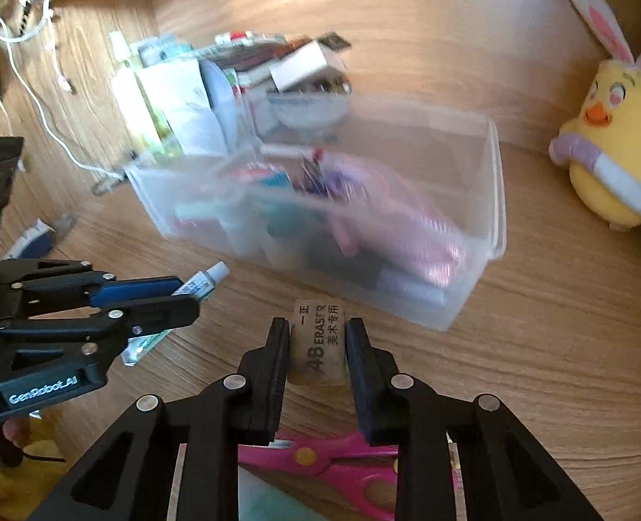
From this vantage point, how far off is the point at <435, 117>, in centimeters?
20.3 cm

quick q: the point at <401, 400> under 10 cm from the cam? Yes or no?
Yes

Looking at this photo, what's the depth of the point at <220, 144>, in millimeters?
267 mm

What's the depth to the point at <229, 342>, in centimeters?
16.4 cm

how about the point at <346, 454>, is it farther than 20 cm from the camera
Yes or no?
No

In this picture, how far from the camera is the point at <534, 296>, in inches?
6.2 in

